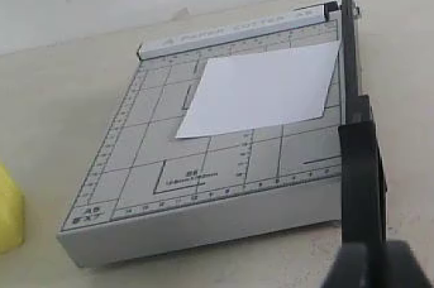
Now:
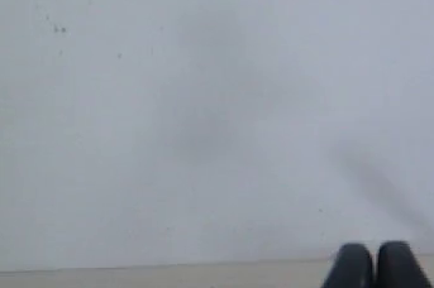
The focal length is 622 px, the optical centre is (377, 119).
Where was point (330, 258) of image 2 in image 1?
[171, 20]
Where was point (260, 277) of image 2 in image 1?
[91, 51]
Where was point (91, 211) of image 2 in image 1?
out of view
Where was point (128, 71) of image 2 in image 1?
out of view
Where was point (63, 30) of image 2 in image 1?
out of view
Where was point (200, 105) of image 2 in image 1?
out of view
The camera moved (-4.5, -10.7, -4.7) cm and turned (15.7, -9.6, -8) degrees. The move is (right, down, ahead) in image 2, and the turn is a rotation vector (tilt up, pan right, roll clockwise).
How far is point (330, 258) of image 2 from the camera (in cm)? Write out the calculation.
Same point in image 1: (171, 20)
Lens distortion: small
Corrected for the turn = (171, 20) rotated by (-15.7, 9.6, 8) degrees = (287, 173)
Shift in y = 173 - 258 = -85 px
Pixels from centre = 173 - 119 = 54 px
Depth = (focal length * move down - pixels from centre * move ahead) / shift = (622 * (-10.7) - 54 * (-4.7)) / (-85) = (-6655.4 - (-253.8)) / (-85) = -6401.6 / (-85) = 75.3 cm
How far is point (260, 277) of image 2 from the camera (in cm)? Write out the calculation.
Same point in image 1: (91, 51)
Lens distortion: small
Corrected for the turn = (91, 51) rotated by (-15.7, 9.6, 8) degrees = (209, 191)
Shift in y = 191 - 277 = -86 px
Pixels from centre = 191 - 119 = 72 px
Depth = (focal length * move down - pixels from centre * move ahead) / shift = (622 * (-10.7) - 72 * (-4.7)) / (-86) = (-6655.4 - (-338.4)) / (-86) = -6317 / (-86) = 73.5 cm
